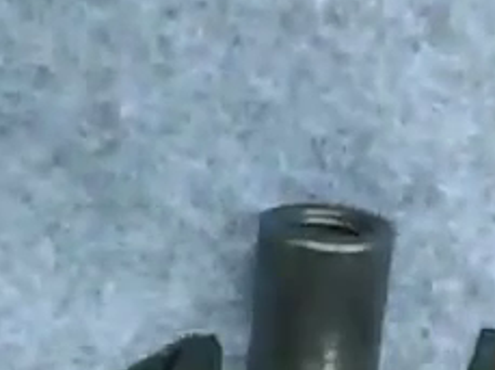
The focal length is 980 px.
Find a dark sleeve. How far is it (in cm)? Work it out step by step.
Position in the image: (318, 340)
Edge pixels: (250, 337), (378, 353)
Apparent size = sqrt((378 - 250)^2 + (353 - 337)^2) = 129 px
Physical size: about 1.6 cm
Distance = focal length * physical size / apparent size = 980 * 1.6 / 129 = 12.2 cm
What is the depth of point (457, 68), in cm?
13.0
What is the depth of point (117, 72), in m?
0.128
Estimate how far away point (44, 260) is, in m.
0.135
